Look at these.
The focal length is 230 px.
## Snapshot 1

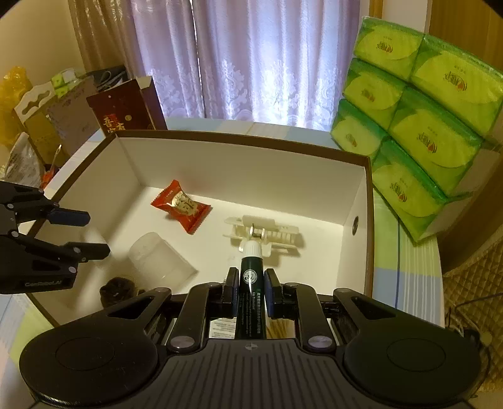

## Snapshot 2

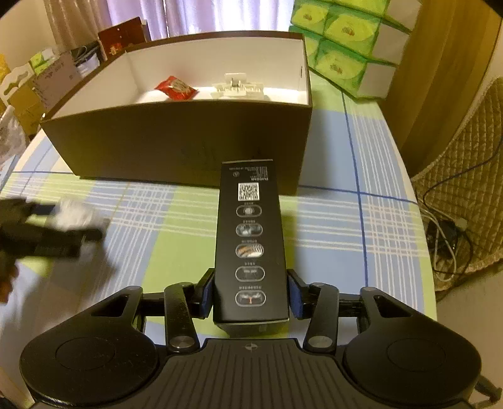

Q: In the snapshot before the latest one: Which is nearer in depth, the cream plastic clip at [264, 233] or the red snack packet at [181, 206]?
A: the cream plastic clip
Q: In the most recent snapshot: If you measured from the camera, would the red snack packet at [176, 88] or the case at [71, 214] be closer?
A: the case
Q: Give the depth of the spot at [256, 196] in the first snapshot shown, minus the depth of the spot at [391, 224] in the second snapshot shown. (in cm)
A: 6.7cm
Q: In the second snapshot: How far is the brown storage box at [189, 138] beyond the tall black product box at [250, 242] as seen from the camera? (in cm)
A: about 8.2cm
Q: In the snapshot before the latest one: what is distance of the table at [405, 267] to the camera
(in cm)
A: about 25.4cm
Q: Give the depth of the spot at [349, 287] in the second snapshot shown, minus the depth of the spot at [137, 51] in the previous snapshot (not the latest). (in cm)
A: -85.0cm
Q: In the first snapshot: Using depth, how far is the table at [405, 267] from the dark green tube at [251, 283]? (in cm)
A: about 24.8cm
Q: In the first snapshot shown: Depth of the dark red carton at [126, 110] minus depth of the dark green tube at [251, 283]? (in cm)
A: about 20.6cm
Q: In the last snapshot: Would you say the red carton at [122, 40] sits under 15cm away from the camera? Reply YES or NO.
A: NO
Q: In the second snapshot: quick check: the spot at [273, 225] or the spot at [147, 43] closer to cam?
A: the spot at [273, 225]
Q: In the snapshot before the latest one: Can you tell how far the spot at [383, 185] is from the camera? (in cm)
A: about 30.6cm
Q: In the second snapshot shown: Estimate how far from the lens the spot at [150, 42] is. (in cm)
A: about 31.4cm
